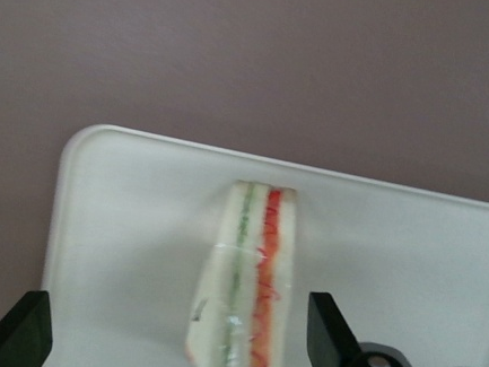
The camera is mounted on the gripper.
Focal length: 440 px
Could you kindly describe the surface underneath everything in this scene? Everything rests on a plain brown surface.
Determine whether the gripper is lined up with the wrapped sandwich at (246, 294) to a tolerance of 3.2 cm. No.
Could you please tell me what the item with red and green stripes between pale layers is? A wrapped sandwich
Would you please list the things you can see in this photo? There is a wrapped sandwich, a white tray, a brown surface and the dark fingers of a gripper.
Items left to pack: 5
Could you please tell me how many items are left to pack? There are 5 items left to pack.
